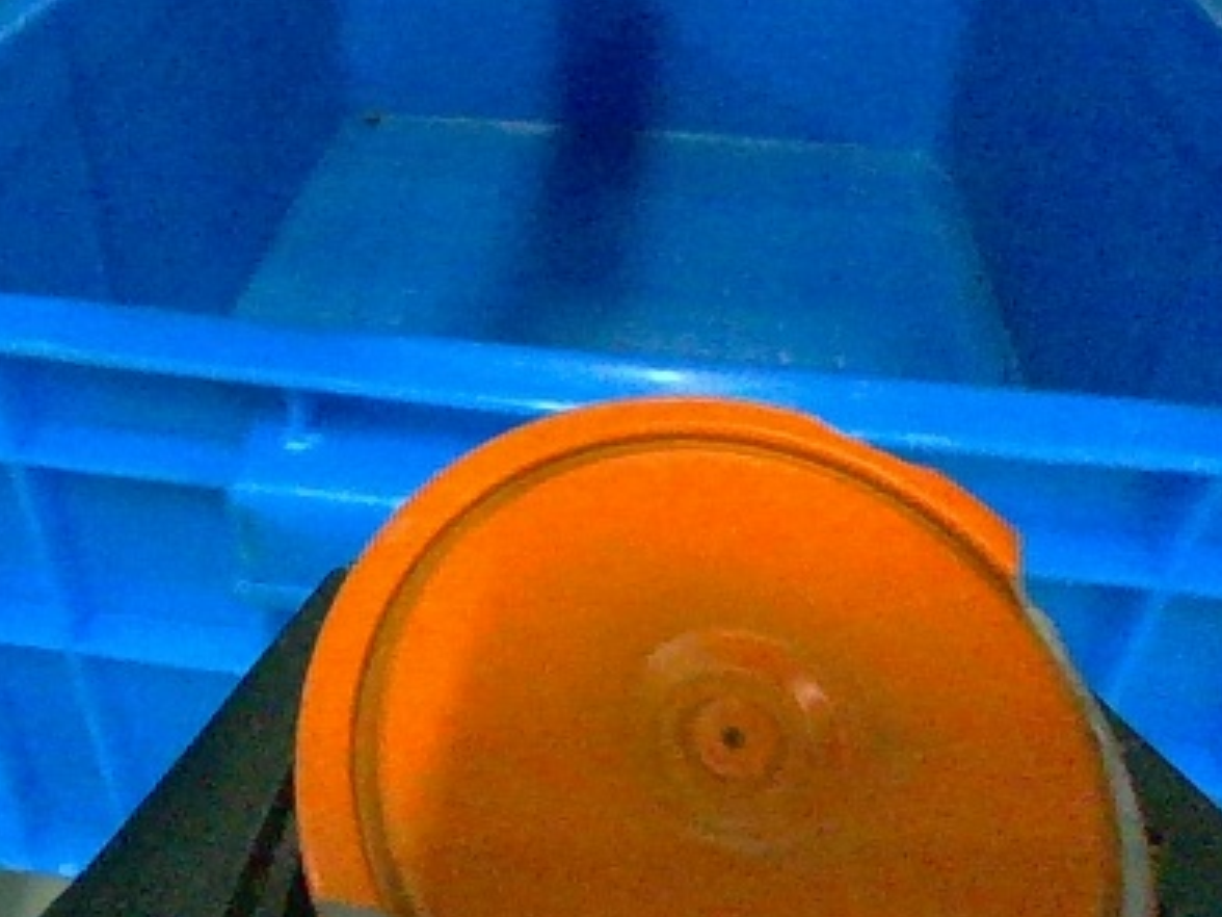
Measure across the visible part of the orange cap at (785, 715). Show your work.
Real size ≈ 4.2 cm
Edge pixels: (303, 715), (1086, 715)
Size in pixels = 1086 − 303 = 783 px
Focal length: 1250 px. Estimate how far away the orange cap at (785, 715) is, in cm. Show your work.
Depth = focal length × real size ÷ size in pixels = 1250 × 4.2 ÷ 783 = 6.7 cm
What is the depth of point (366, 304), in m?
0.51
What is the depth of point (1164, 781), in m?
0.07
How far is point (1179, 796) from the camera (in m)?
0.07
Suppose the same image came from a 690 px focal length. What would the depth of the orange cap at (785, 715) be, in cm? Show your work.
Depth = focal length × real size ÷ size in pixels = 690 × 4.2 ÷ 783 = 3.7 cm
